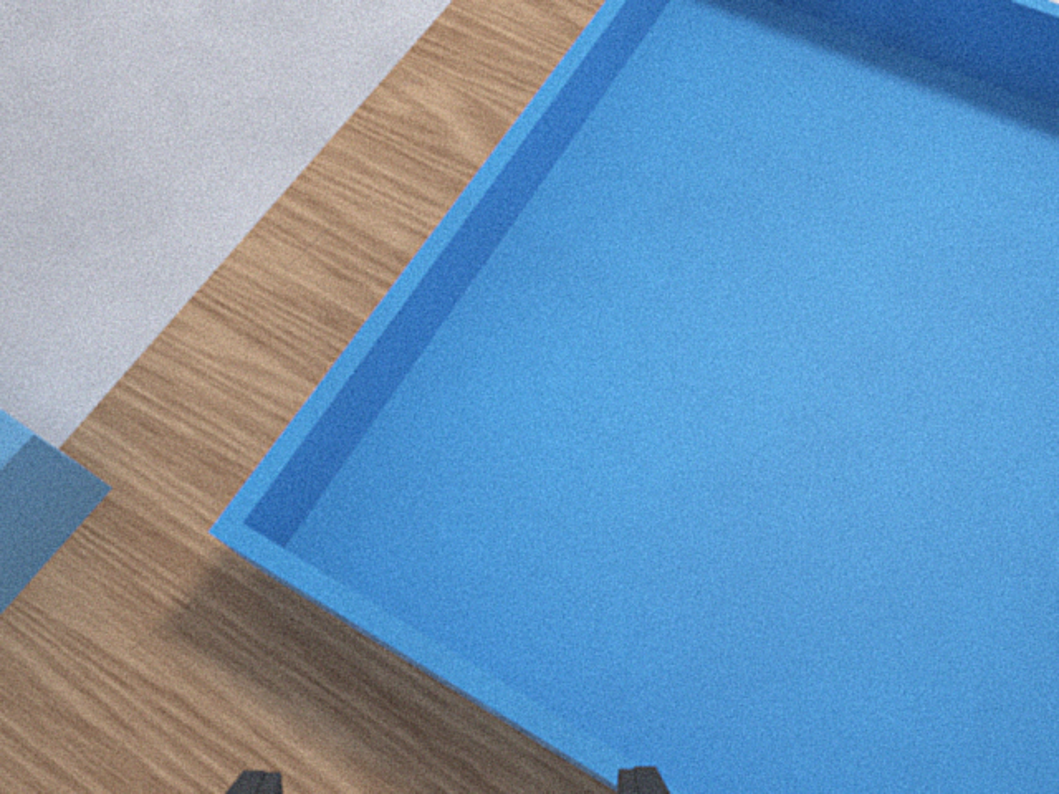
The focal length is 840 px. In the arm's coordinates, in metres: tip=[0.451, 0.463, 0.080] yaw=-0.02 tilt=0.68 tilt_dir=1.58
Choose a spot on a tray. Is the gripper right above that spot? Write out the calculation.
Tray: at (723, 409)
Going straight down, the gripper lands at: (478, 785)
Error right in the image ≈ 0.059 m
Error up in the image ≈ 0.084 m
Image right, in the arm's axes = (cos(yaw), sin(yaw)) = (cos(-0.02), sin(-0.02)) = (1.000, -0.020)
Image up, in the arm's axes = (-sin(yaw), cos(yaw)) = (0.020, 1.000)
Move = error right × image right + error up × image up = 0.059 × (1.000, -0.020) + 0.084 × (0.020, 1.000) = (0.061, 0.083) m
New position = tip + move = (0.451, 0.463) + (0.061, 0.083) = (0.512, 0.546) m
Distance to move = √(0.061² + 0.083²) = 0.103 m
Lined up (within 0.02 m)? 0.103 ≥ 0.02, so no
